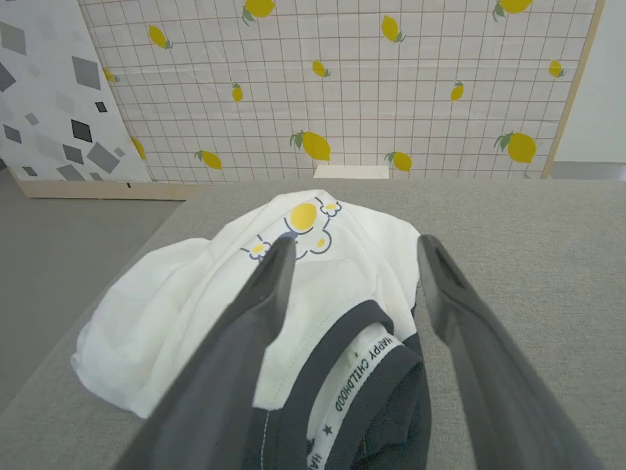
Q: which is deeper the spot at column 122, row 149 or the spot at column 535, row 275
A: The spot at column 122, row 149.
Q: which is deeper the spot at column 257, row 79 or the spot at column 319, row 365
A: The spot at column 257, row 79.
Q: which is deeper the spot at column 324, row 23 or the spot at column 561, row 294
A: The spot at column 324, row 23.
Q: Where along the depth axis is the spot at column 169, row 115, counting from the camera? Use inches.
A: About 38.9 in.
